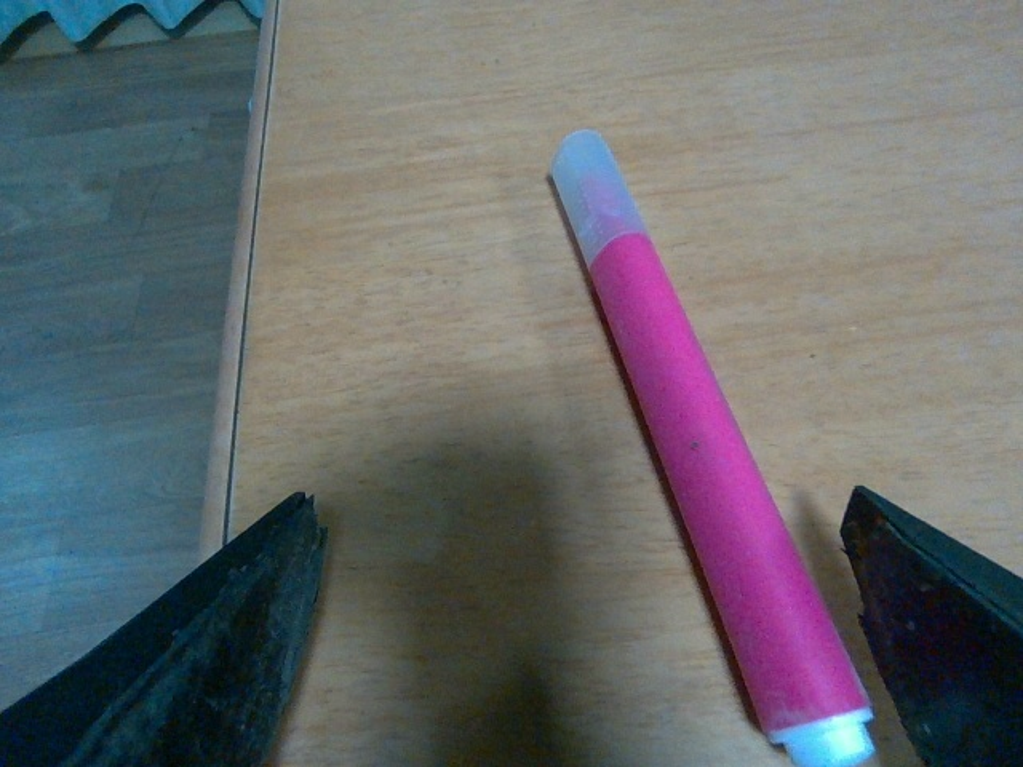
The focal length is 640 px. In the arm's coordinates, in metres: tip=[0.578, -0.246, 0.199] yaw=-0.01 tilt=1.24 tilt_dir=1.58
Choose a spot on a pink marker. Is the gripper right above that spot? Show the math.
Pink marker: at (696, 456)
Spot straight below the gripper: (562, 562)
Gap right in the image ≈ 0.022 m
Gap up in the image ≈ 0.012 m
Image right, in the arm's axes = (cos(yaw), sin(yaw)) = (cos(-0.01), sin(-0.01)) = (1.000, -0.010)
Image up, in the arm's axes = (-sin(yaw), cos(yaw)) = (0.010, 1.000)
Move = gap right × image right + gap up × image up = 0.022 × (1.000, -0.010) + 0.012 × (0.010, 1.000) = (0.022, 0.012) m
Target = tip + move = (0.578, -0.246) + (0.022, 0.012) = (0.600, -0.234) m
Length of the move = √(0.022² + 0.012²) = 0.025 m
Lined up (within 0.02 m)? 0.025 ≥ 0.02, so no
